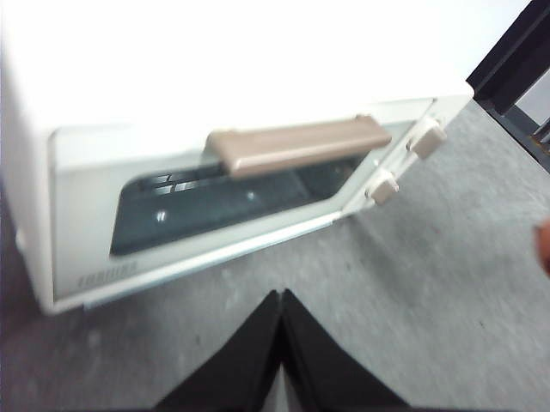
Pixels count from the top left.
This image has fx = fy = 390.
Q1. In gripper-forward terms, how far away is the handle from the tips, in cm? Reply in plain English.
A1. It's 12.3 cm.

Q2. The oven: nearer than 5.5 cm to the end effector's fingertips?
A2. no

Q3. what in-plane offset gets the end effector aligned with the handle in the wrist cam view
I need it in cm. Reply in plain English.
A3. Approximately 0.8 cm right and 2.4 cm up.

